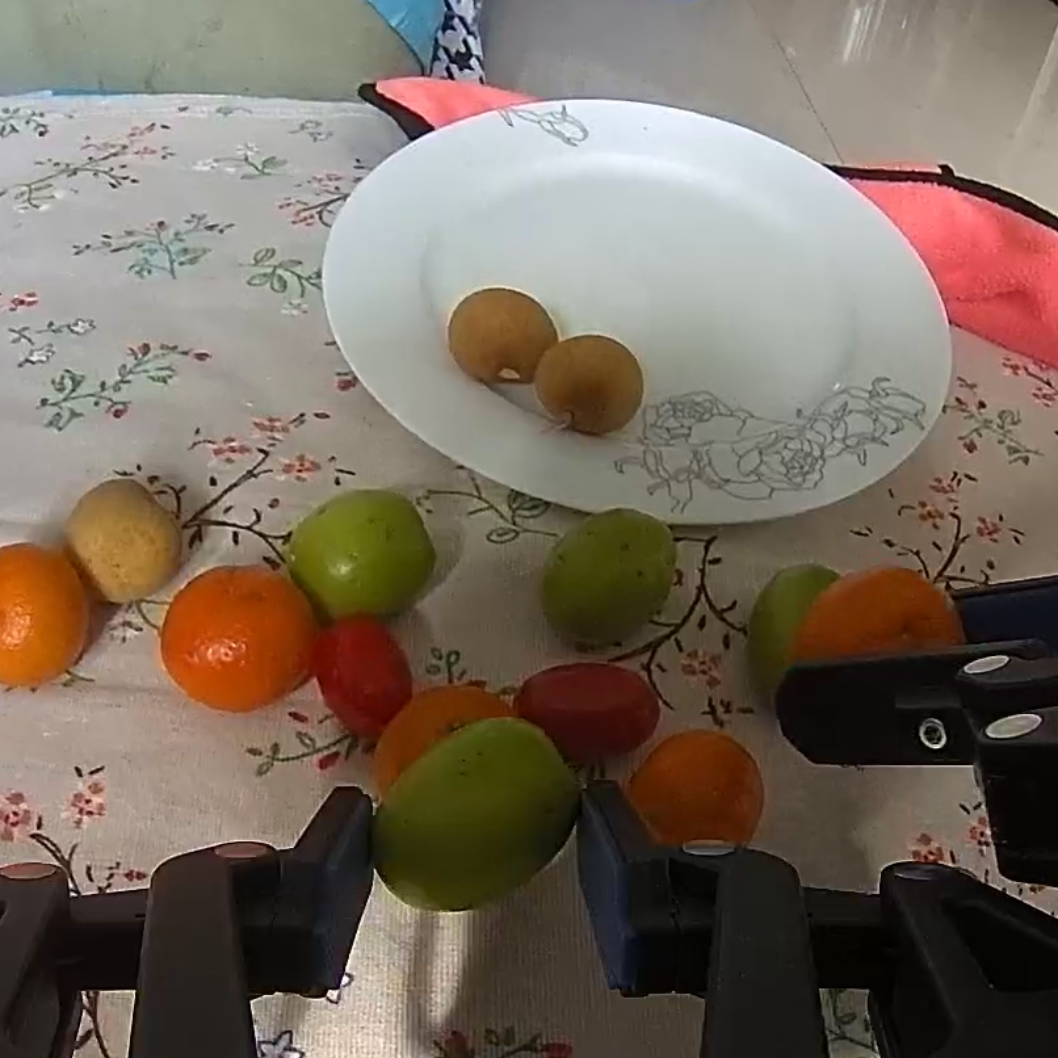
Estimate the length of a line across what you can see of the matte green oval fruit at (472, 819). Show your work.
Physical span ~ 2.4 cm
Edges: (425, 753), (520, 885)
Span in pixels = sqrt((520 - 425)**2 + (885 - 753)**2) = 163 px
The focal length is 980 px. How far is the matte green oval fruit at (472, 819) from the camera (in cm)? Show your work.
Depth = focal length * physical span / span in pixels = 980 * 2.4 / 163 = 14.4 cm
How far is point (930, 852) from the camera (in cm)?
20.4
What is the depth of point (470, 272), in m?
0.31
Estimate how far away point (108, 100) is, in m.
0.40
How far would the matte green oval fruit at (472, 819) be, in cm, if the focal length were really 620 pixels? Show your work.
Depth = focal length * physical span / span in pixels = 620 * 2.4 / 163 = 9.1 cm
